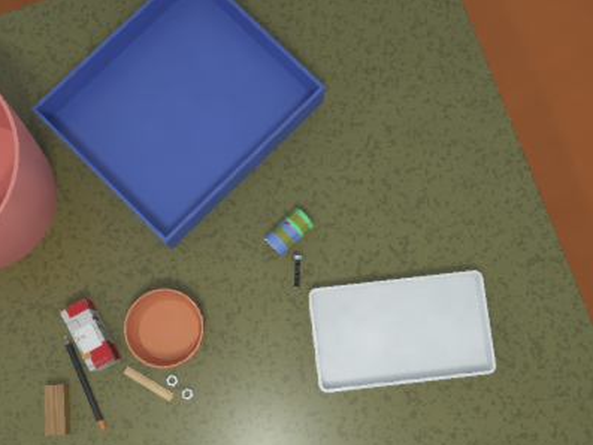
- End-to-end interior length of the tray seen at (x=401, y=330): 22.2 centimeters
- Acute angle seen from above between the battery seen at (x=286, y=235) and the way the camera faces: 42 deg
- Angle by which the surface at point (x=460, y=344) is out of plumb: 90 deg
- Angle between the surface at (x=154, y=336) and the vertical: 90 deg
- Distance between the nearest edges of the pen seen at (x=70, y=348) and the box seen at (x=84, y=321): 1.3 centimeters
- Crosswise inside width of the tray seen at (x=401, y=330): 12.8 centimeters
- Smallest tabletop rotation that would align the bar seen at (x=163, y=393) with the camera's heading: 64 deg
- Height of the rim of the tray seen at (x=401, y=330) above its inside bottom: 2.3 centimeters
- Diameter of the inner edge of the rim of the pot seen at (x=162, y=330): 9.7 centimeters
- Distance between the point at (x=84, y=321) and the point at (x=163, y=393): 13.9 centimeters
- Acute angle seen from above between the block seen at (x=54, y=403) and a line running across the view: 86 deg
